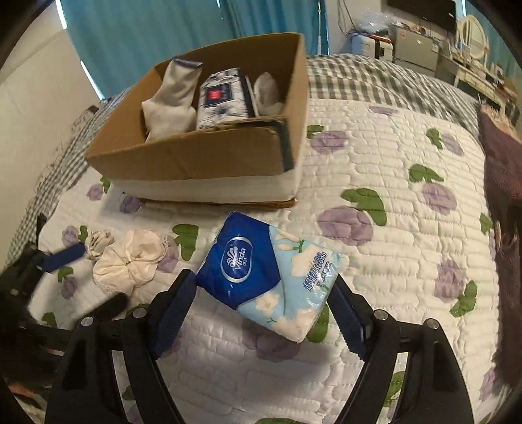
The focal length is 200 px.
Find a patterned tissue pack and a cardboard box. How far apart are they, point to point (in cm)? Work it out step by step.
Patterned tissue pack: pixel (276, 277), depth ≈ 10.0 cm
Cardboard box: pixel (245, 161), depth ≈ 12.8 cm
Offset across the image ≈ 7.0 cm
Depth offset = 12.8 - 10.0 = 2.8 cm
Straight-line distance = √(offset across the image² + depth offset²) = √(7.0² + 2.8²) = 7.5 cm
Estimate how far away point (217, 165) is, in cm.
13.4
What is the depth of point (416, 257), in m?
0.130
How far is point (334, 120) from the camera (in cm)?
22.8
